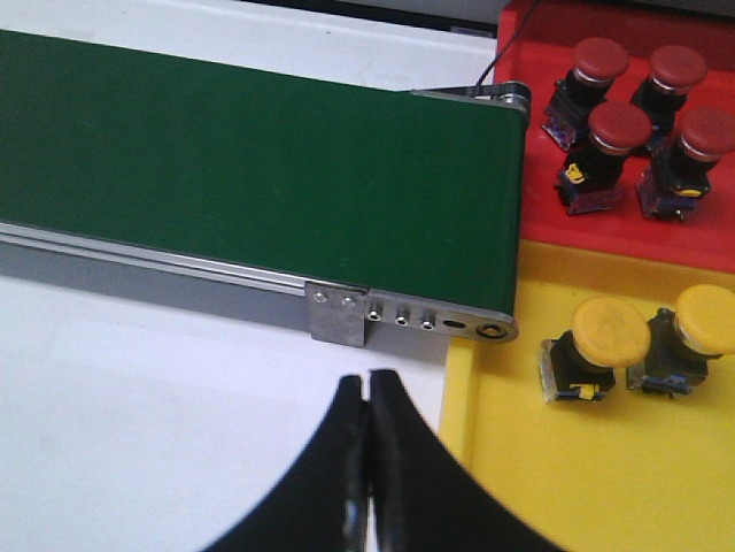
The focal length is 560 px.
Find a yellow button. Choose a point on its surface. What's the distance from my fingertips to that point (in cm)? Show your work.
Where the fingertips would meet: at (378, 418), depth ≈ 11.7 cm
Yellow button: at (611, 332), depth ≈ 27.7 cm
Forward = object depth - fingertip depth = 27.7 - 11.7 = 16.0 cm
Right of the fingertips ≈ 11.7 cm
Down from the fingertips ≈ 0.2 cm
Distance = √(forward² + right² + down²) = √(16.0² + 11.7² + 0.2²) = 19.8 cm
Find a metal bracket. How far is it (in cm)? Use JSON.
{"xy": [335, 307], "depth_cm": 31.3}
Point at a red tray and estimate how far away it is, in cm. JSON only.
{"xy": [544, 60], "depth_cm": 49.7}
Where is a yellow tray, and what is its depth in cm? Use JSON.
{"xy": [628, 472], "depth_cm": 31.7}
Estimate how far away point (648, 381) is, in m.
0.325
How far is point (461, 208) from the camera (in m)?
0.325
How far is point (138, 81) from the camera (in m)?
0.372
